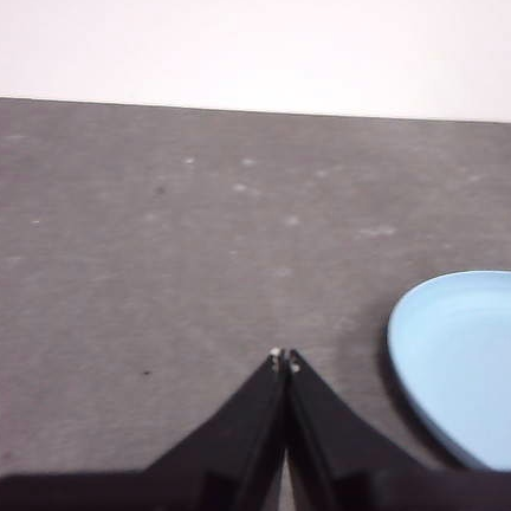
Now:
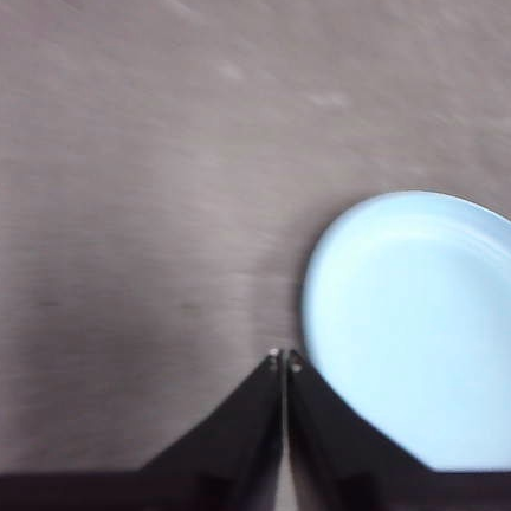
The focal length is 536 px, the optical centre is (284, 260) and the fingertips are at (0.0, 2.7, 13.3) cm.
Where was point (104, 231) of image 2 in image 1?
[195, 321]
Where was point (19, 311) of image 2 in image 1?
[121, 378]
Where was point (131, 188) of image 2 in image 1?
[216, 294]
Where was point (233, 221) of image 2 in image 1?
[309, 311]
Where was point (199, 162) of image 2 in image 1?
[272, 274]
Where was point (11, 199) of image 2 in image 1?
[116, 304]
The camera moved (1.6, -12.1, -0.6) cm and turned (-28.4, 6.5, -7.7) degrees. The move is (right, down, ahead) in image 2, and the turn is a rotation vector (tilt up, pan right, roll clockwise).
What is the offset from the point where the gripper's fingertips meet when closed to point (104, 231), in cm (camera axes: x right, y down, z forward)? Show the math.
In image 1: (195, 321)
Lens distortion: small
With the camera's turn undone = (195, 321) rotated by (28.4, -6.5, 7.7) degrees = (131, 24)
Disparity in y = 24 - 231 = -207 px
Pixels from centre = 24 - 260 = -236 px
Depth = (focal length · move down - pixels from centre · move ahead) / disparity = (536 · (-12.1) - (-236) · (-0.6)) / (-207) = (-6485.6 - 141.6) / (-207) = -6627.2 / (-207) = 32.0 cm
Right of the camera = (x - centre x) · depth / focal length = (104 - 284) · 32.0 / 536 = -10.7 cm
Down from the camera = (y - centre y) · depth / focal length = (231 - 260) · 32.0 / 536 = -1.7 cm
From the fingertips = (right, down, depth) - fingertips = (-10.7, -1.7, 32.0) - (0.0, 2.7, 13.3) = (-10.7, -4.4, 18.7) cm
Would the fingertips close on that exact spot? no
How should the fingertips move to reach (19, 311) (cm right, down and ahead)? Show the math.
In image 1: (121, 378)
Lens distortion: small
With the camera's turn undone = (121, 378) rotated by (28.4, -6.5, 7.7) degrees = (49, 77)
Disparity in y = 77 - 311 = -234 px
Pixels from centre = 77 - 260 = -183 px
Depth = (focal length · move down - pixels from centre · move ahead) / disparity = (536 · (-12.1) - (-183) · (-0.6)) / (-234) = (-6485.6 - 109.8) / (-234) = -6595.4 / (-234) = 28.2 cm
Right of the camera = (x - centre x) · depth / focal length = (19 - 284) · 28.2 / 536 = -13.9 cm
Down from the camera = (y - centre y) · depth / focal length = (311 - 260) · 28.2 / 536 = 2.7 cm
From the fingertips = (right, down, depth) - fingertips = (-13.9, 2.7, 28.2) - (0.0, 2.7, 13.3) = (-13.9, 0.0, 14.9) cm
Would the fingertips close on that exact spot? no
